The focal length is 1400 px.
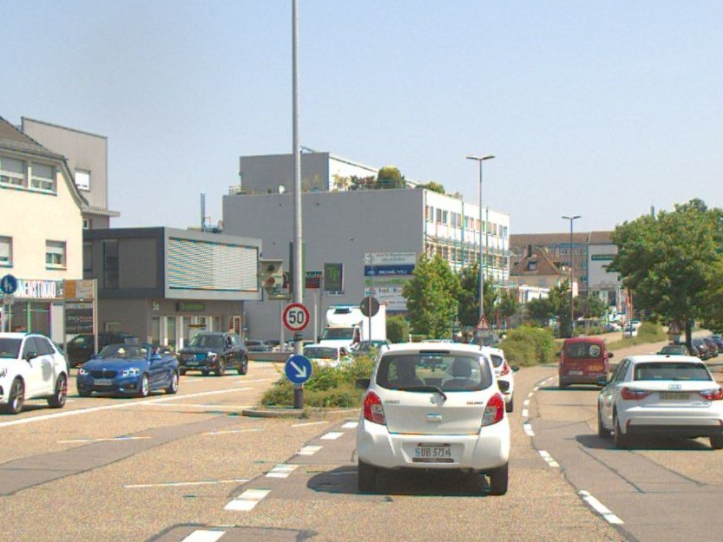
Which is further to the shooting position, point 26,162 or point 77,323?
point 26,162

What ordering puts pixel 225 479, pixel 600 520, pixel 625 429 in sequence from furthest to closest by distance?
pixel 625 429
pixel 225 479
pixel 600 520

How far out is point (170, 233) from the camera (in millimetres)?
77467

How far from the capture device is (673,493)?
48.3ft

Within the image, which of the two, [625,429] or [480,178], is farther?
[480,178]

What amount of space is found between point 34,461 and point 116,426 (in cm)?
751

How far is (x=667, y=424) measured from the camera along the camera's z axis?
819 inches

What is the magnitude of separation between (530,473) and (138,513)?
6.05 meters

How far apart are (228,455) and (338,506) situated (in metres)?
5.83

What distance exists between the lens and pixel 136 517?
12.2m

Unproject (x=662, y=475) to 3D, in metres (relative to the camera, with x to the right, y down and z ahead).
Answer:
(3.66, 2.37, 16.89)

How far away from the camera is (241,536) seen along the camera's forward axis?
1123cm

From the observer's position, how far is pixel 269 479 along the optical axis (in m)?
15.8

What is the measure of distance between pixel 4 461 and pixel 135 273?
6067 cm

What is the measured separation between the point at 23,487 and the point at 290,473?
329cm

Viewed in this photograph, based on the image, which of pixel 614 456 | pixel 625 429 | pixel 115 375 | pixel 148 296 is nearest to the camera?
pixel 614 456

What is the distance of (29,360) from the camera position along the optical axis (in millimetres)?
29253

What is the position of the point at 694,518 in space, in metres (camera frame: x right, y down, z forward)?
(3.03, 2.15, 12.66)

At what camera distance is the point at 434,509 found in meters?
13.1

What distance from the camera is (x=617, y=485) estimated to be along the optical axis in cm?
1588

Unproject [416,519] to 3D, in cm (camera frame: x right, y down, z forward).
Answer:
(49, 210, 1236)

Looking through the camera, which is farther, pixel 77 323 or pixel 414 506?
pixel 77 323

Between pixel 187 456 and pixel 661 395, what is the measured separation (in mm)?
7226
